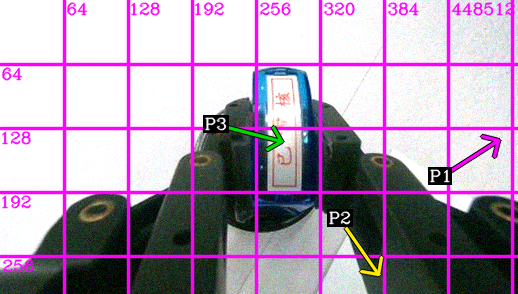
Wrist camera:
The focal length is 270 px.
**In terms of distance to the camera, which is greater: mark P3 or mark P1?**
mark P1

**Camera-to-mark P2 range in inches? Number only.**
2.6

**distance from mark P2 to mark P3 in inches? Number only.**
2.0

